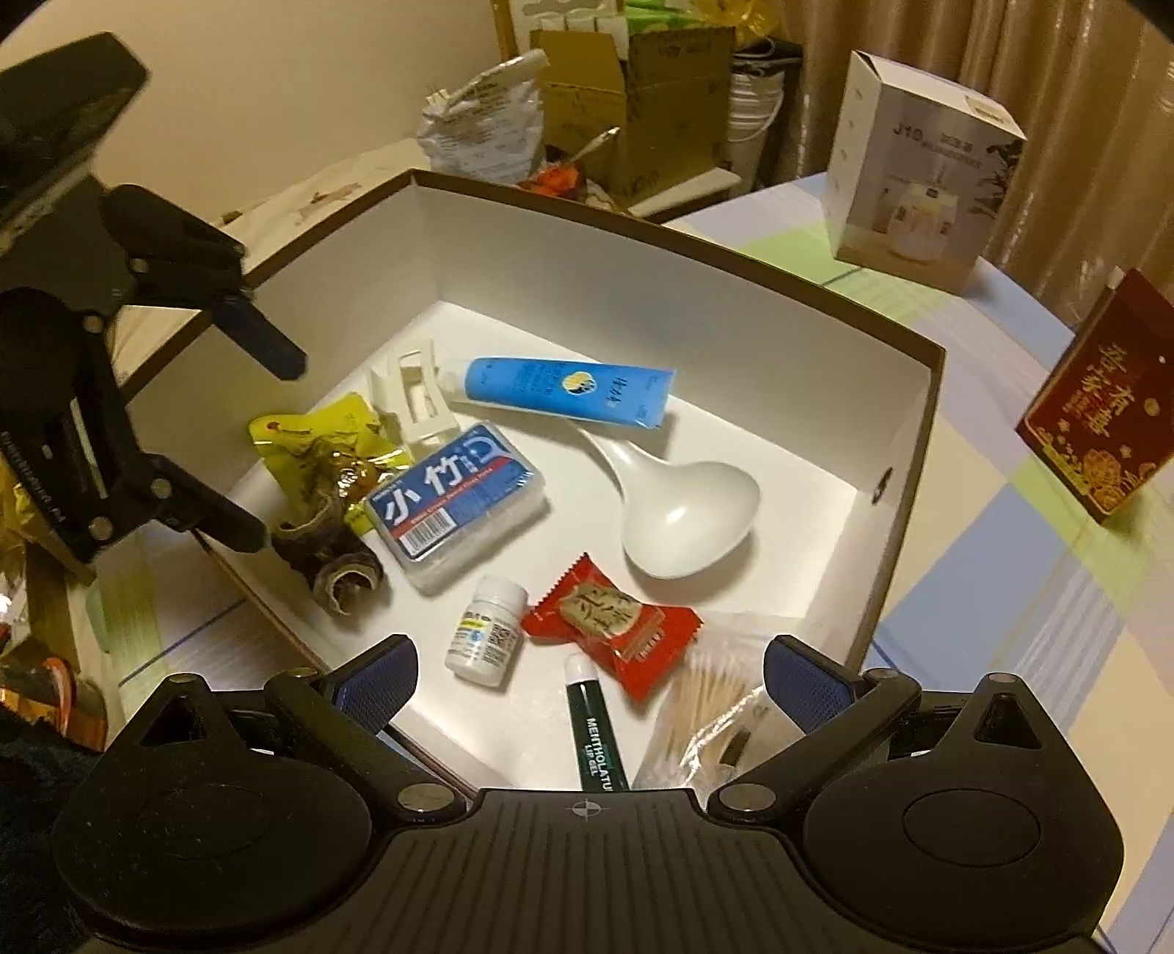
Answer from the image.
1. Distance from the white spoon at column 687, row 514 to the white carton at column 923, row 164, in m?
Approximately 0.350 metres.
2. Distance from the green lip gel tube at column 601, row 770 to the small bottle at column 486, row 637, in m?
Approximately 0.077 metres.
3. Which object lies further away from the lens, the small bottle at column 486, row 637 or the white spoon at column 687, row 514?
The white spoon.
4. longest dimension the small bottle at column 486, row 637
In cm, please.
Approximately 5.0 centimetres.
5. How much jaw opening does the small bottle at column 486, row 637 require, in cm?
Approximately 2.8 centimetres.
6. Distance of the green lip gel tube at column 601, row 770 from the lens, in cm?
Approximately 21.7 centimetres.
